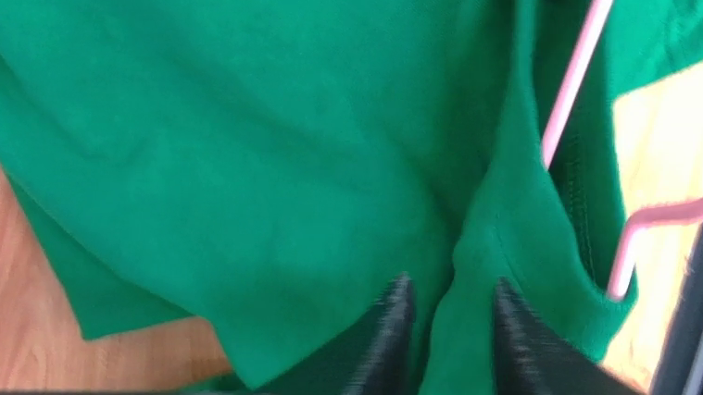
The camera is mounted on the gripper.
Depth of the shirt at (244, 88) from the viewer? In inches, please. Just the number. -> 7.3
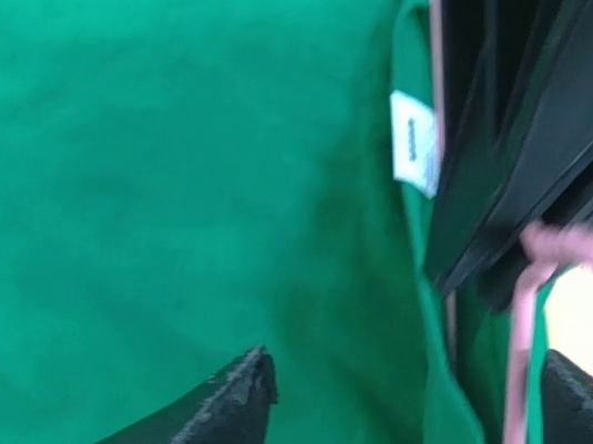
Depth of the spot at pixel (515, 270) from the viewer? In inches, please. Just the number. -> 5.4
